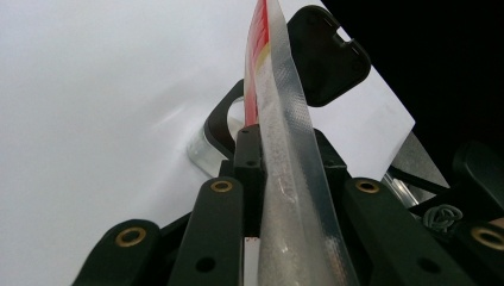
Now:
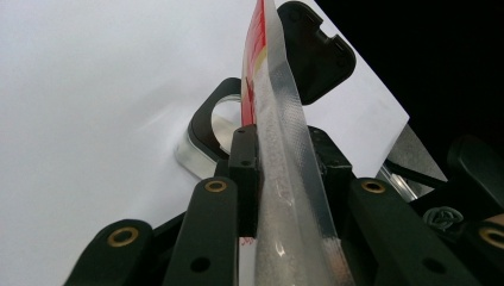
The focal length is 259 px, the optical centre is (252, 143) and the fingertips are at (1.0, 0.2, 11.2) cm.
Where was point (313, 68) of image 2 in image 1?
[326, 70]
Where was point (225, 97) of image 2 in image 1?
[241, 97]
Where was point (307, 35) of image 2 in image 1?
[324, 38]
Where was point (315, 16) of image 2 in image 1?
[333, 20]
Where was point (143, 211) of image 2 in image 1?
[156, 207]
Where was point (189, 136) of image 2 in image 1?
[205, 134]
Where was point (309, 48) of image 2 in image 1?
[325, 50]
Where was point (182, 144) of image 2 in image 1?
[196, 142]
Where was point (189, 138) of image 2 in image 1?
[205, 136]
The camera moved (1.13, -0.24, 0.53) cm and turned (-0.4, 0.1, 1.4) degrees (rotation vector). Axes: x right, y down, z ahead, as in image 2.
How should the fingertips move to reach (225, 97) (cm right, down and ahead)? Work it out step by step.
Same point in image 1: (241, 97)
Lens distortion: small
Corrected for the turn = (241, 97) rotated by (0.4, -0.1, -1.4) degrees = (239, 95)
Shift in x = 239 − 225 = 14 px
Pixels from centre = 239 − 252 = -13 px
Depth = (focal length × move right − pixels from centre × move ahead) / shift = (259 × 1.13 − (-13) × 0.53) / 14 = (292.67 − (-6.89)) / 14 = 299.56 / 14 = 21.4 cm
Right of the camera = (x − centre x) × depth / focal length = (225 − 252) × 21.4 / 259 = -2.2 cm
Down from the camera = (y − centre y) × depth / focal length = (97 − 143) × 21.4 / 259 = -3.8 cm
Offset = (right, down, depth) − fingertips = (-2.2, -3.8, 21.4) − (1.0, 0.2, 11.2) = (-3.2, -4.0, 10.2) cm
Between the fingers? no
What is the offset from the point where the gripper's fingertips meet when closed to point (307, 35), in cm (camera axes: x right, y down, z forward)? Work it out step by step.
Same point in image 1: (324, 38)
Lens distortion: small
Corrected for the turn = (324, 38) rotated by (0.4, -0.1, -1.4) degrees = (321, 34)
Shift in x = 321 − 307 = 14 px
Pixels from centre = 321 − 252 = 69 px
Depth = (focal length × move right − pixels from centre × move ahead) / shift = (259 × 1.13 − 69 × 0.53) / 14 = (292.67 − 36.57) / 14 = 256.1 / 14 = 18.3 cm
Right of the camera = (x − centre x) × depth / focal length = (307 − 252) × 18.3 / 259 = 3.9 cm
Down from the camera = (y − centre y) × depth / focal length = (35 − 143) × 18.3 / 259 = -7.6 cm
Offset = (right, down, depth) − fingertips = (3.9, -7.6, 18.3) − (1.0, 0.2, 11.2) = (2.9, -7.8, 7.1) cm
Between the fingers? no
